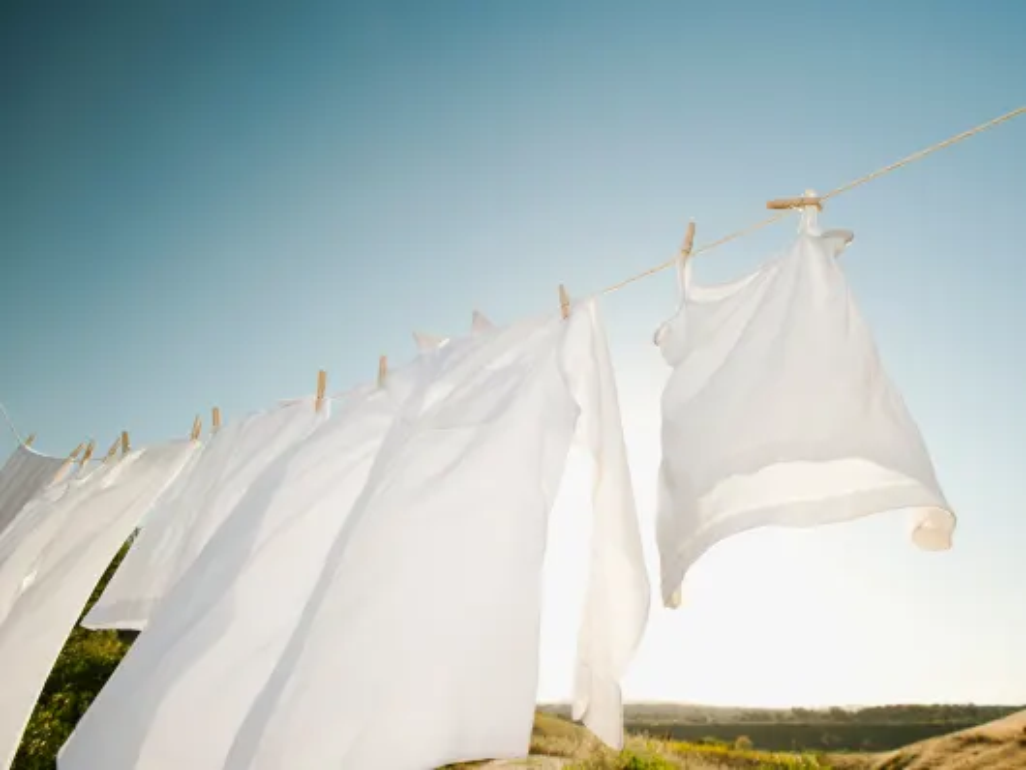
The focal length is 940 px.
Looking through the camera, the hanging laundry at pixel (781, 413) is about 1.47 m away.
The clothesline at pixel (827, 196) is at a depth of 1.70 m.
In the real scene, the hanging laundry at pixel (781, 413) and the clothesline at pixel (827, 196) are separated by 0.48 m, point to point.
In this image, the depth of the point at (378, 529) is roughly 1.66 m.
